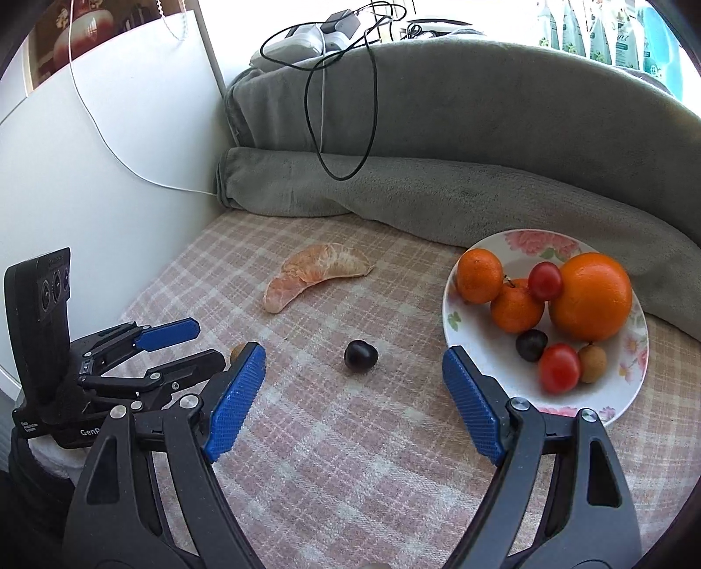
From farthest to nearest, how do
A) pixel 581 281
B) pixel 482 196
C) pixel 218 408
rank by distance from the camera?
pixel 482 196 > pixel 581 281 > pixel 218 408

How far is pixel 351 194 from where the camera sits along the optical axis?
0.930ft

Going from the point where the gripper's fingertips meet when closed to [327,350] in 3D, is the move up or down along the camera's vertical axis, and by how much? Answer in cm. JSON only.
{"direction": "down", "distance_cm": 2.2}

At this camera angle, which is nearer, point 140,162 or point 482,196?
point 482,196

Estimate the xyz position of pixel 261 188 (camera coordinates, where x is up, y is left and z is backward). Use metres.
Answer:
(0.131, 0.135, -0.373)

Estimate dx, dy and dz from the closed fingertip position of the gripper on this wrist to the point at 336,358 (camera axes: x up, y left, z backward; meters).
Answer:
(-0.026, 0.013, -0.072)

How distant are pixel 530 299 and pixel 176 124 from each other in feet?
1.647

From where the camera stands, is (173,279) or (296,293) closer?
(296,293)

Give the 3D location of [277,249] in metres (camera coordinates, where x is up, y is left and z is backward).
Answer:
(0.032, 0.088, -0.311)

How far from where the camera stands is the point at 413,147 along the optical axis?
25.9 cm

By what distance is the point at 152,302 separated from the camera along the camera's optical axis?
29.5 cm

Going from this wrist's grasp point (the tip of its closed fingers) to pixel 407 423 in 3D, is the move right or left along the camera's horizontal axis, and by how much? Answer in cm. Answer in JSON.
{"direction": "right", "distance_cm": 3.5}

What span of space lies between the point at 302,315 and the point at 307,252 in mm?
61

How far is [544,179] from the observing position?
0.188 metres

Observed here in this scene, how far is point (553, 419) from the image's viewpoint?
61mm

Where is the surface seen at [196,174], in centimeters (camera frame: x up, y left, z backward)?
(17.2, 26.2, -37.7)

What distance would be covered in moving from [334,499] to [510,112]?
32.2 cm

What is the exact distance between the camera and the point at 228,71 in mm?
331

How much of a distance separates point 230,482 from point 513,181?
335mm

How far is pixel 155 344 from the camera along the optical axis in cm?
17.6

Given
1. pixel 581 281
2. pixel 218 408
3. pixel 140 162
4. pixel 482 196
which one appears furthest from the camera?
pixel 140 162

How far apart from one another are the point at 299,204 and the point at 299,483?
12.16 inches

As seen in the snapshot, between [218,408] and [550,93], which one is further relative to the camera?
[550,93]

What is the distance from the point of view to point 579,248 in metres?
0.178

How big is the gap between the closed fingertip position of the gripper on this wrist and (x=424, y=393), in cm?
7.5

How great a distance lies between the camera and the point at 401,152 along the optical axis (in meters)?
0.271

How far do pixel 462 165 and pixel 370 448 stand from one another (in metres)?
0.248
